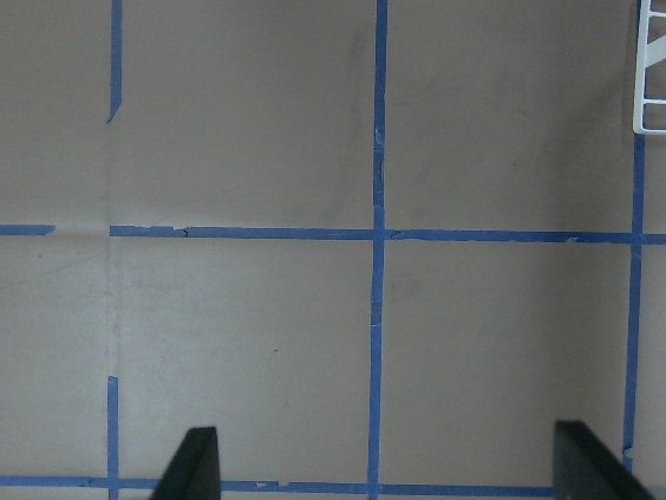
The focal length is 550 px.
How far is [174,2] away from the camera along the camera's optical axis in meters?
0.50

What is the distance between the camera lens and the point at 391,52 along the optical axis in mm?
495

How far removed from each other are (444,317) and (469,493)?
168 mm

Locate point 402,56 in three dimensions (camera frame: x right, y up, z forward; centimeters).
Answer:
(6.3, 17.6, 49.6)

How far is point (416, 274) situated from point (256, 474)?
0.790 ft

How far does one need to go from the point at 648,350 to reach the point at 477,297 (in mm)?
167

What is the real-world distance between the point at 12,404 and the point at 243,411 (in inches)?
8.67

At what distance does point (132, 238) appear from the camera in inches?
20.20

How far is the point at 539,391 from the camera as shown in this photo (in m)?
0.51

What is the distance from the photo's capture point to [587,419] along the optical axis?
0.51 m

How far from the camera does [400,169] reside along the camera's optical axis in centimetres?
50.2

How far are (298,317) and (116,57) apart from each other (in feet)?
0.96

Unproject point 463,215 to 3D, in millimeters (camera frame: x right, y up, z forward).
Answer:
(120, 32, 503)

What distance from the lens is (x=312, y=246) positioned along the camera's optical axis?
0.51m

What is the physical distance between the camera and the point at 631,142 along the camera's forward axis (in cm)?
49.4

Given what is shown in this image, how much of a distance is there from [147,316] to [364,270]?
0.680ft

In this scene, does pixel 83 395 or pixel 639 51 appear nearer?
pixel 639 51

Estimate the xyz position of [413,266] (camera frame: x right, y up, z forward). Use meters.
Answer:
(0.075, -0.015, 0.507)

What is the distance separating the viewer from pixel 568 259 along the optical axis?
50.3cm
